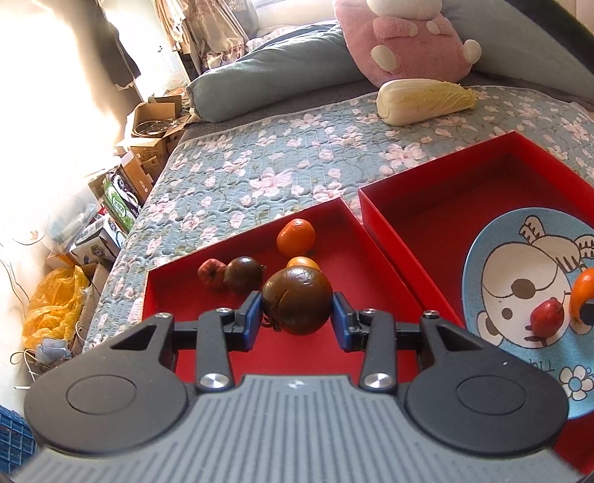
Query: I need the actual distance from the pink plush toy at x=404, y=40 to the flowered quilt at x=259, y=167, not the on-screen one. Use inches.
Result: It comes to 16.8 in.
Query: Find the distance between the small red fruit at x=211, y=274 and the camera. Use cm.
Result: Close to 26.5 cm.
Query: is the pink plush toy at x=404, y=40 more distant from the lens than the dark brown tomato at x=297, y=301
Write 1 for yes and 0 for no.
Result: 1
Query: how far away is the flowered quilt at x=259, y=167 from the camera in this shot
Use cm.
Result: Close to 44.9 cm.
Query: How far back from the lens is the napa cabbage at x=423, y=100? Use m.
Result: I'd say 0.399 m.
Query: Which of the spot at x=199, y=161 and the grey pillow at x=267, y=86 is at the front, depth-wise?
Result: The closer one is the spot at x=199, y=161.
